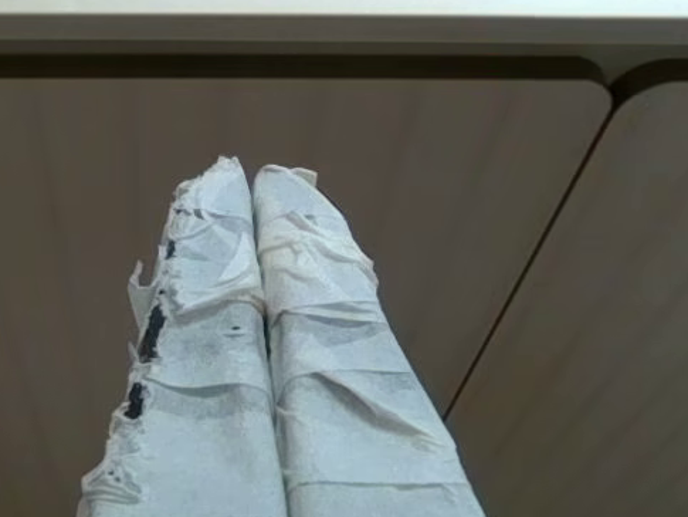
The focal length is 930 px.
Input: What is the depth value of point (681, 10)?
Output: 43.3 cm
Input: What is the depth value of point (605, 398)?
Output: 75.0 cm
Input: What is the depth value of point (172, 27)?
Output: 39.6 cm
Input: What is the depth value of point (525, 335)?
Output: 65.8 cm
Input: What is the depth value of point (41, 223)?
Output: 50.1 cm
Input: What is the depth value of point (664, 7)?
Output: 43.3 cm
